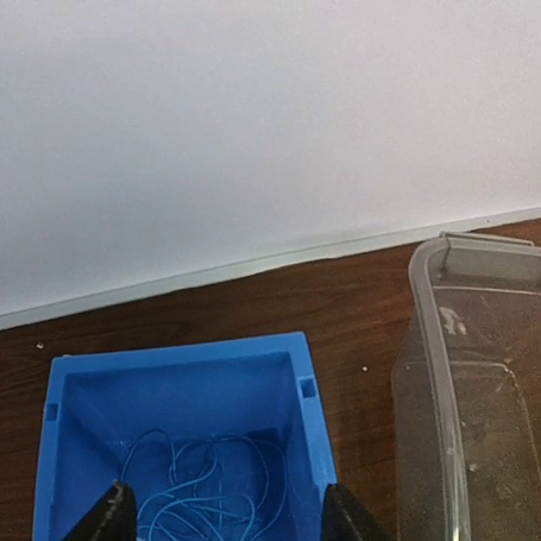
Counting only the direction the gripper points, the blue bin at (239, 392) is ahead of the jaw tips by 140mm.
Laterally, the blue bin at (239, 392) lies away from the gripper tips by 7mm to the right.
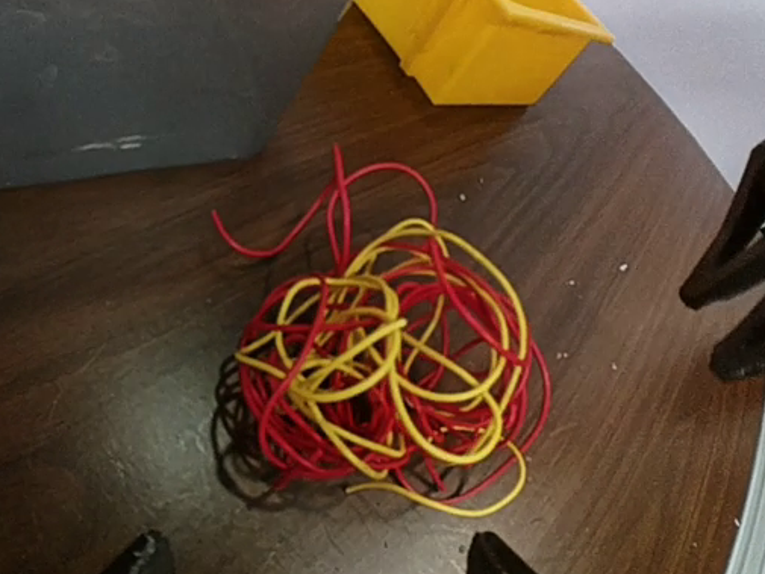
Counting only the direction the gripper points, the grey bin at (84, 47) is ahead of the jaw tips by 64mm.
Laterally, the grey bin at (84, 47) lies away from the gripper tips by 61mm to the left.
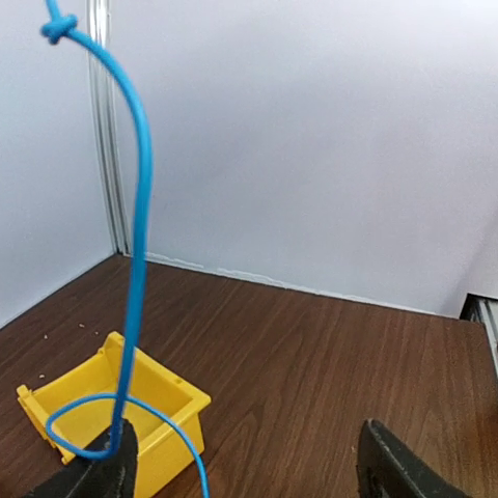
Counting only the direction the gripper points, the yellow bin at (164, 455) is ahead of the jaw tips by 96mm.
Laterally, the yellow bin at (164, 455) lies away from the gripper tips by 66mm to the left.
